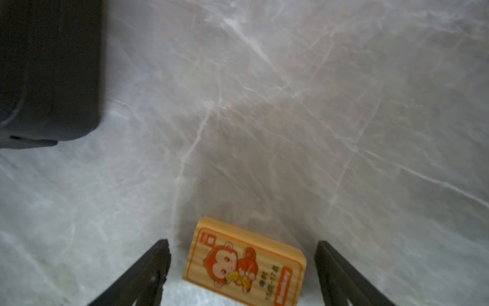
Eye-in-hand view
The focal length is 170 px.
Question: i need the depth for the monkey-printed block at <246, 262>
[inches] Number only.
Answer: 3.5

